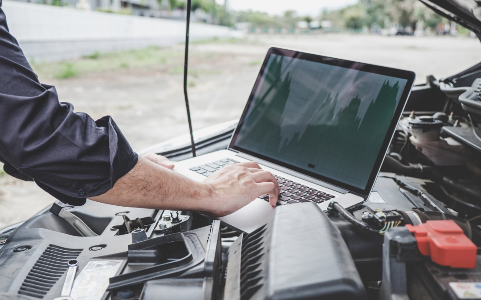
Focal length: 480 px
Tell me the distance from the viewpoint to the laptop keyboard. -> ~86.0 centimetres.
Which is nearer in depth, the engine hose at x=403, y=168 or the laptop? -> The laptop.
Of the spot at x=112, y=171 and the spot at x=335, y=127, which sits deeper in the scene? -> The spot at x=335, y=127.
